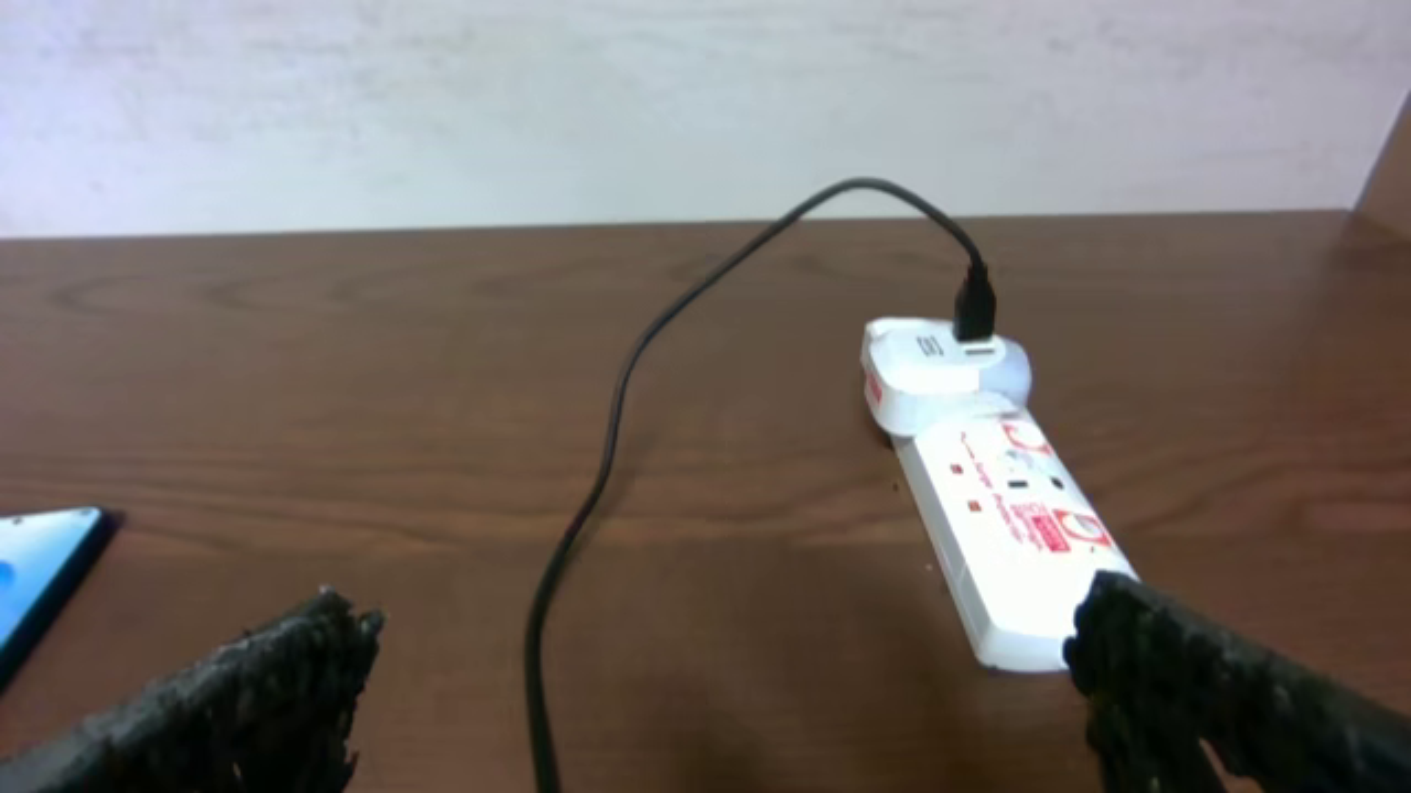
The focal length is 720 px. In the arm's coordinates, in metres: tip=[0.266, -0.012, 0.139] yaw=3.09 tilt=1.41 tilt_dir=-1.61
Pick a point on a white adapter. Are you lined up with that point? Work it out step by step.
White adapter: pixel (1021, 538)
Going straight down, the gripper lands: below the image
Gap right in the image ≈ 0.118 m
Gap up in the image ≈ 0.136 m
Image right, in the arm's axes = (cos(yaw), sin(yaw)) = (cos(3.09), sin(3.09)) = (-0.999, 0.052)
Image up, in the arm's axes = (-sin(yaw), cos(yaw)) = (-0.052, -0.999)
Move = gap right × image right + gap up × image up = 0.118 × (-0.999, 0.052) + 0.136 × (-0.052, -0.999) = (-0.125, -0.130) m
Goal = tip + move = (0.266, -0.012) + (-0.125, -0.130) = (0.141, -0.142) m
Length of the move = √((-0.125)² + (-0.130)²) = 0.180 m
Lined up (within 0.02 m)? 0.180 ≥ 0.02, so no
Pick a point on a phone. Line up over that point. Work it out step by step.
Phone: pixel (51, 540)
Going straight down, the gripper lands: below the image
Gap right in the image ≈ -0.278 m
Gap up in the image ≈ 0.152 m
Image right, in the arm's axes = (cos(yaw), sin(yaw)) = (cos(3.09), sin(3.09)) = (-0.999, 0.052)
Image up, in the arm's axes = (-sin(yaw), cos(yaw)) = (-0.052, -0.999)
Move = gap right × image right + gap up × image up = -0.278 × (-0.999, 0.052) + 0.152 × (-0.052, -0.999) = (0.270, -0.166) m
Goal = tip + move = (0.266, -0.012) + (0.270, -0.166) = (0.536, -0.178) m
Length of the move = √(0.270² + (-0.166)²) = 0.317 m
Lined up already (within 0.02 m)? 0.317 ≥ 0.02, so no
